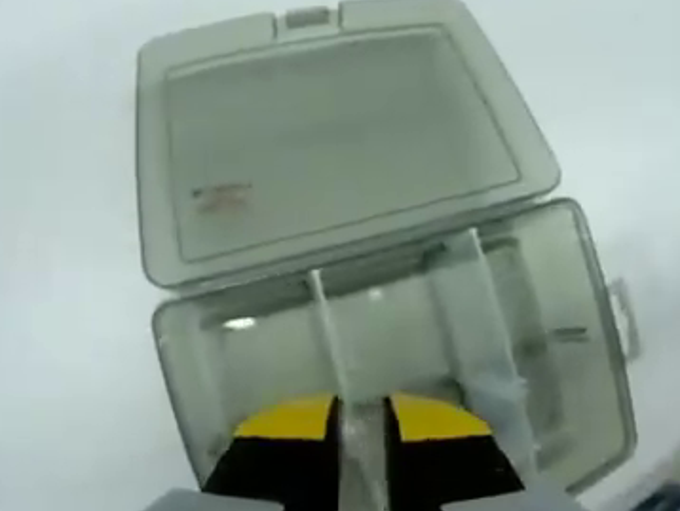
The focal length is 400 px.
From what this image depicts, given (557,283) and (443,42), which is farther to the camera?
(443,42)

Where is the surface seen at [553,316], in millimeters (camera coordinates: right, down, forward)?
(98, 30, 166)

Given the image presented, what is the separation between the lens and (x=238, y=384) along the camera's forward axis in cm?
16.2

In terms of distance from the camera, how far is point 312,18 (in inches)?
6.61

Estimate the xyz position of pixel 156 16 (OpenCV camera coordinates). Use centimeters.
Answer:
(-11.1, -13.9, 19.1)

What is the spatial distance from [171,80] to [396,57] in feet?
0.356

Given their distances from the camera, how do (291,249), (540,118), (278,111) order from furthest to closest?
(540,118) → (278,111) → (291,249)

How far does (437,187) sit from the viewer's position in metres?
0.163

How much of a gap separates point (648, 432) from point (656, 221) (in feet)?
0.428

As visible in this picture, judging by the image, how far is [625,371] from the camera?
131 mm

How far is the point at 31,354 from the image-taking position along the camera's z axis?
15.4cm

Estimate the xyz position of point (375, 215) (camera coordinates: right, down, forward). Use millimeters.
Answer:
(14, -16, 157)

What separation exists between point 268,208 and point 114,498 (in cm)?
15.9

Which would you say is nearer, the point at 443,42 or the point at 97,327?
the point at 97,327

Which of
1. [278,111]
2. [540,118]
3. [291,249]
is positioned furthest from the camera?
[540,118]

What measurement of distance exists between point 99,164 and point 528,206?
0.199m

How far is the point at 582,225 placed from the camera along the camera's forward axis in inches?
5.50

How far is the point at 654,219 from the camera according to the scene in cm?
19.4

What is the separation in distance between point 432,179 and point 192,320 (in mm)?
109

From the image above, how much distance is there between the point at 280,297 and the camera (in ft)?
0.547

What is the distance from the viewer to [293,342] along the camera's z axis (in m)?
0.167

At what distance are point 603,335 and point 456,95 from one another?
5.00 inches
